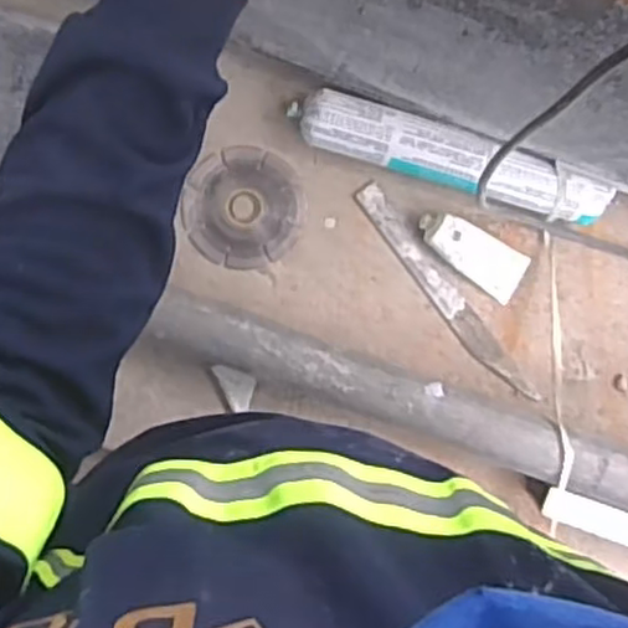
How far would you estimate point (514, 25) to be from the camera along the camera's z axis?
0.582 m

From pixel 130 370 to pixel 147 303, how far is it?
331 millimetres

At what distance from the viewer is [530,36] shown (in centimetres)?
58.7

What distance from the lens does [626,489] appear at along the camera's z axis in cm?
67.4

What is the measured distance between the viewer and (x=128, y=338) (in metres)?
0.381

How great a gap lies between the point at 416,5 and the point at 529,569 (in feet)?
1.370

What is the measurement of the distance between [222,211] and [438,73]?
21.5 cm

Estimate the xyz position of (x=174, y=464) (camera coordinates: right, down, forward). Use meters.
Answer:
(-0.063, 0.066, 0.374)

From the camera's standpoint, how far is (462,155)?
68.3cm

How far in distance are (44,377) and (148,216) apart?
81mm

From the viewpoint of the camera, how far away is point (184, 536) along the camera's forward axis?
12.02 inches

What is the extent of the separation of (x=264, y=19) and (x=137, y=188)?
13.84 inches

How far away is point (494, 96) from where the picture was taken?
25.66 inches

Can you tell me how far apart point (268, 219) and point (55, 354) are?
1.275 feet

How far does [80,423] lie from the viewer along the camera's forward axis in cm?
36.8

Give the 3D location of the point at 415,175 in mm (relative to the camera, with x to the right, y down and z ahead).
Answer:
(87, -123, 715)

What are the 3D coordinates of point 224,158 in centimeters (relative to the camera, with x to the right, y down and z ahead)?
(-8.0, -13.8, 70.7)

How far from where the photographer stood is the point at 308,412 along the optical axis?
0.710 m
